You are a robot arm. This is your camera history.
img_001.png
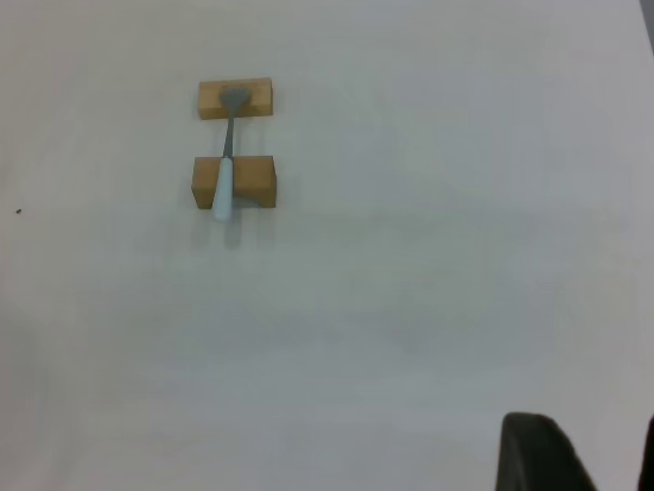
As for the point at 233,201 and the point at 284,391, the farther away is the point at 233,201.
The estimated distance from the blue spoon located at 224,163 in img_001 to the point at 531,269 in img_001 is twenty-four centimetres.
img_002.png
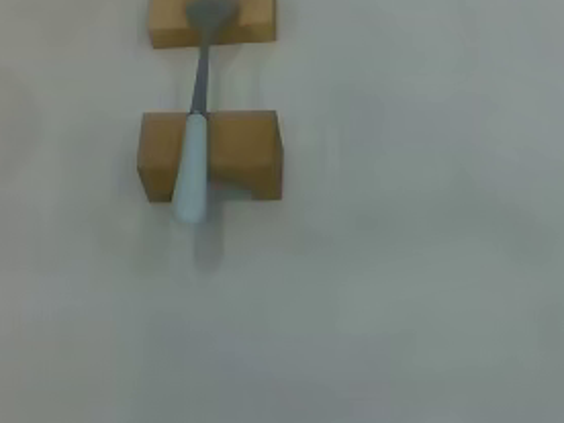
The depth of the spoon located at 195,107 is fifty-nine centimetres.
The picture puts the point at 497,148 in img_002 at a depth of fifty-seven centimetres.
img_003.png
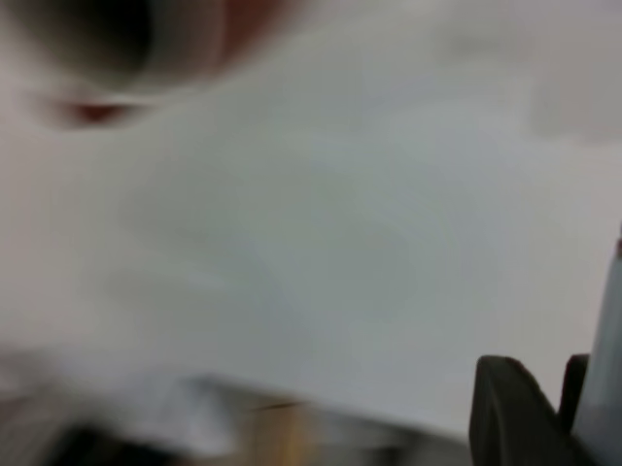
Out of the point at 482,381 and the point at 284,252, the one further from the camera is the point at 284,252.
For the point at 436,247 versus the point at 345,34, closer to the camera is the point at 345,34.
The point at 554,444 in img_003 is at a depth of nine centimetres.
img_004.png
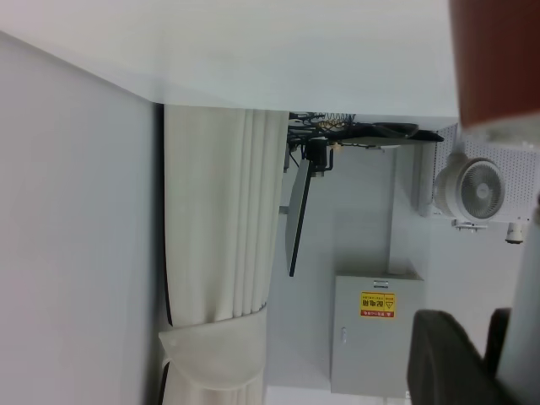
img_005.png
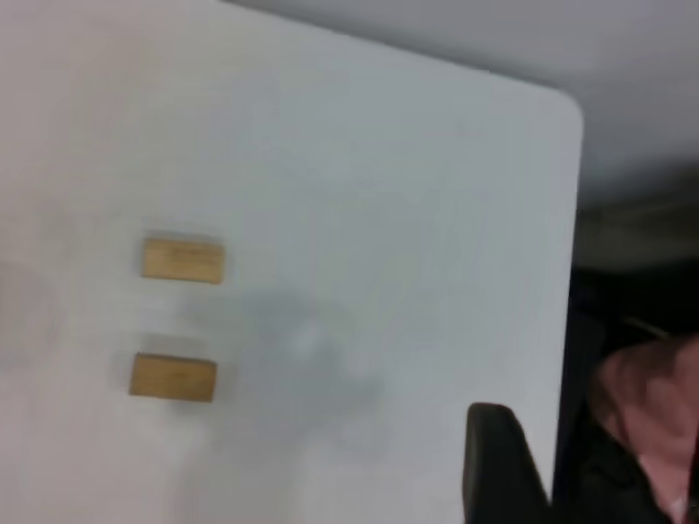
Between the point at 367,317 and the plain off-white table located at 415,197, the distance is twelve centimetres.
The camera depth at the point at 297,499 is fifty-four centimetres.
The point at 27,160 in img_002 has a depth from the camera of fifty-nine centimetres.
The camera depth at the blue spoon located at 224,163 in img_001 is fifty-four centimetres.
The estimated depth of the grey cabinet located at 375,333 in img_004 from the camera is three hundred twenty-eight centimetres.
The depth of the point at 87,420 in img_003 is fifty-one centimetres.
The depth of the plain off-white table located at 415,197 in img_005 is sixty-one centimetres.
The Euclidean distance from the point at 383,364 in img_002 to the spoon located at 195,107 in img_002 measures sixteen centimetres.
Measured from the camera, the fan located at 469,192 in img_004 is two hundred eighty-four centimetres away.
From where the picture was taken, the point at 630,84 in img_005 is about sixty-five centimetres away.
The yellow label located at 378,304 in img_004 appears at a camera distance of three hundred twenty-seven centimetres.
